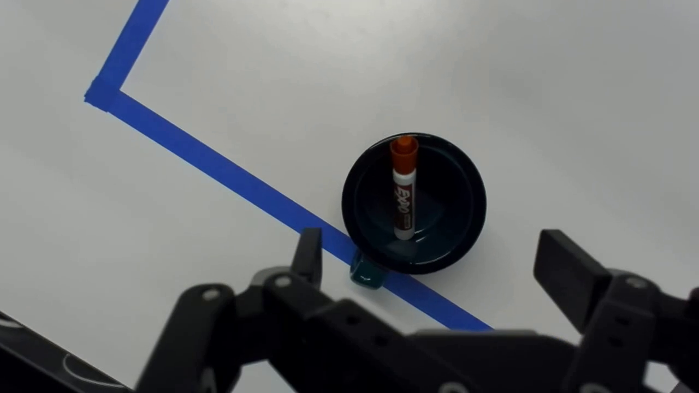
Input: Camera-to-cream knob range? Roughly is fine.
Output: I'd need a view that shows the cream knob, and this one doesn't.
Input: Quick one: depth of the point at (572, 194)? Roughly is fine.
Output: 37 centimetres.
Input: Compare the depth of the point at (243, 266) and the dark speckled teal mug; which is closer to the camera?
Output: The dark speckled teal mug.
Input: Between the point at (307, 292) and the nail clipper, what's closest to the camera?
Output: No nail clipper in view, so I can't say.
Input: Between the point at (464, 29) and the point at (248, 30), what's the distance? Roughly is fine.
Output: 19 centimetres.
